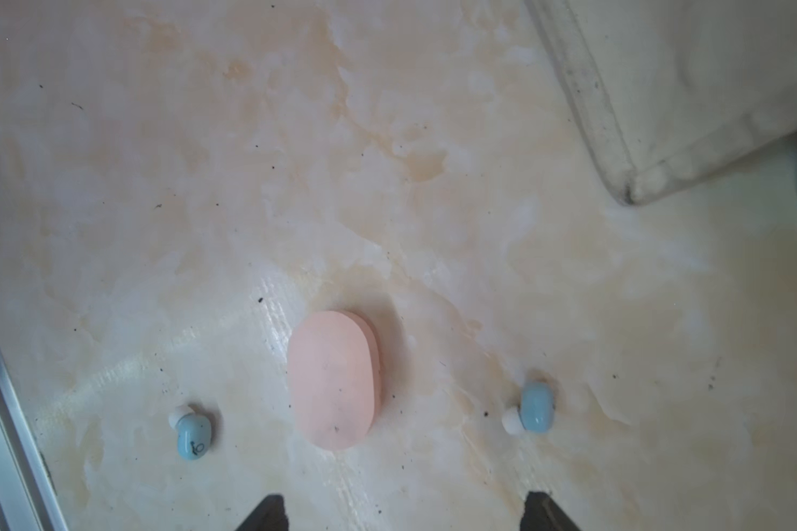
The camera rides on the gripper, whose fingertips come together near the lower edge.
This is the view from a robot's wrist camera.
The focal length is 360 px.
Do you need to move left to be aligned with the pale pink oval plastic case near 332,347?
yes
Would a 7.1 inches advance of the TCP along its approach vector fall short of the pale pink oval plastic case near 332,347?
no
